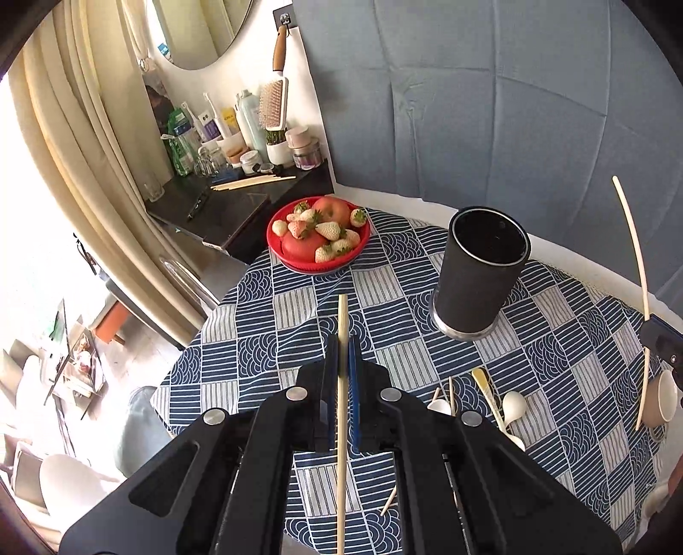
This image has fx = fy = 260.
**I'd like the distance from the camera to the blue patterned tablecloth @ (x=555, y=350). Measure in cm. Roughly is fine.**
It's roughly 31 cm from the lens.

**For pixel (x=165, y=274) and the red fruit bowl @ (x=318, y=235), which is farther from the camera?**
That's pixel (x=165, y=274).

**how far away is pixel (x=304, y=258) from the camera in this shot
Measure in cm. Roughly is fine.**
41 cm.

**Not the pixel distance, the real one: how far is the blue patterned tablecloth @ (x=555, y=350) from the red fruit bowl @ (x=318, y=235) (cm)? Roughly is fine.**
They're about 44 cm apart.

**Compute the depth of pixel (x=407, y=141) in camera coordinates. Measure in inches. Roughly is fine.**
That's 19 in.

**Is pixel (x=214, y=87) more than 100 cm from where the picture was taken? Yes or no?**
No.

